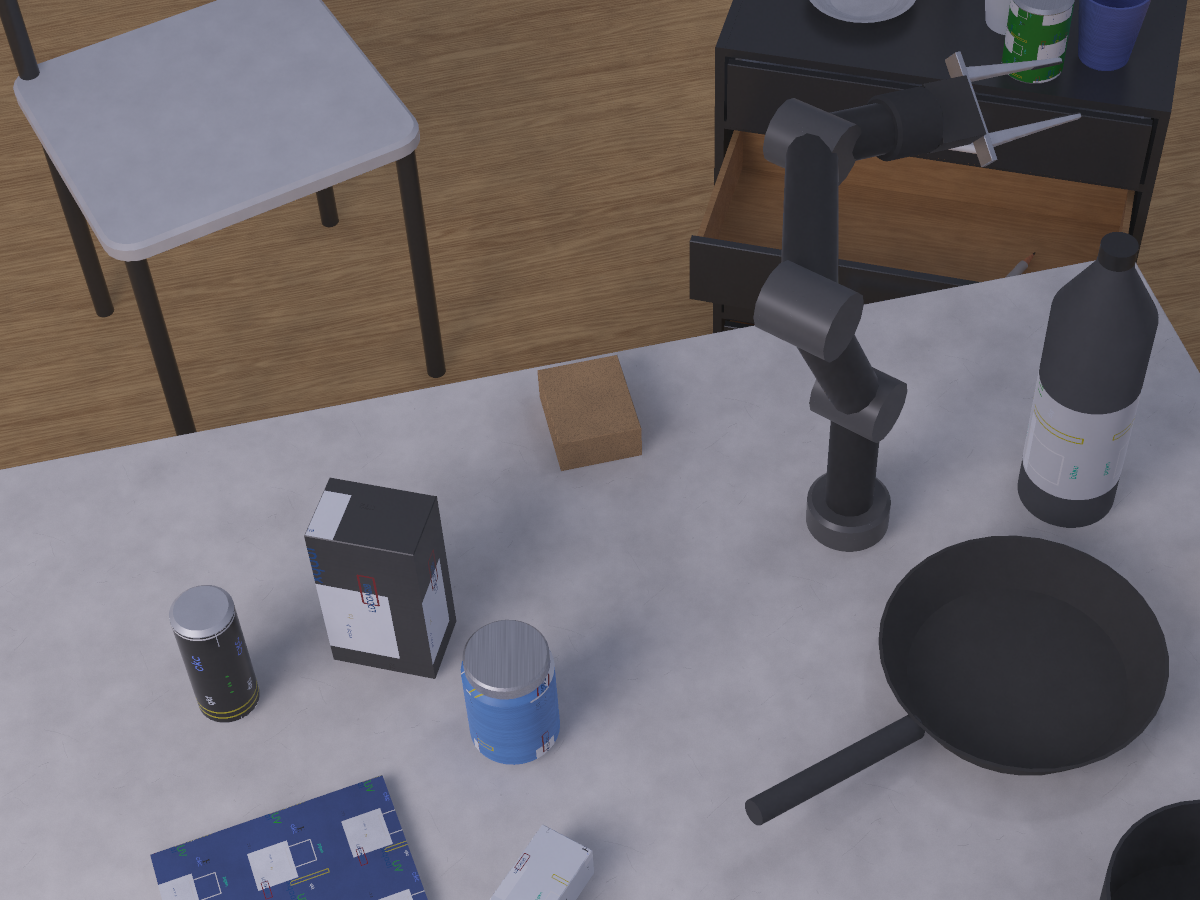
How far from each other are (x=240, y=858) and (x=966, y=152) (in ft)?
4.439

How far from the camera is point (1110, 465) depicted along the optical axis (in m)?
1.764

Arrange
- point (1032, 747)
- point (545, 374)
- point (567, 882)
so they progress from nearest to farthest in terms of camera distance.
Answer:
point (567, 882) < point (1032, 747) < point (545, 374)

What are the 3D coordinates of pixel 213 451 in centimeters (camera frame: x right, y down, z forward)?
(-36.9, 0.1, 191.9)

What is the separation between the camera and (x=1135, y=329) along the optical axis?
1642mm

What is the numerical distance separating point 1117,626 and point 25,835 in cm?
93.6

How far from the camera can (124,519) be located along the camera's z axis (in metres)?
1.869

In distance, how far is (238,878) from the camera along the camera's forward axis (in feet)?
5.278

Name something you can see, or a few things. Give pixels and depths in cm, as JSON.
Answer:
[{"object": "box", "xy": [589, 412], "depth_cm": 188.0}, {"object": "pan", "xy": [1006, 665], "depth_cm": 172.3}]

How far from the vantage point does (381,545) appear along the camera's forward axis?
1614 mm

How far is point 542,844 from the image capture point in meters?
1.589

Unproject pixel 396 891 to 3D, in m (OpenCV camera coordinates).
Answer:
(-0.161, 0.350, 1.596)

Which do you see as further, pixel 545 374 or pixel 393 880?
pixel 545 374

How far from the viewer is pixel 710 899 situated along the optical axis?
1.594m

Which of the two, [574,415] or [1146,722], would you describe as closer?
[1146,722]

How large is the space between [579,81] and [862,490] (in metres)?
1.782

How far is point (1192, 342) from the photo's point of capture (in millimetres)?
2962

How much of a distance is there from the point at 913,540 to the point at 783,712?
0.727ft
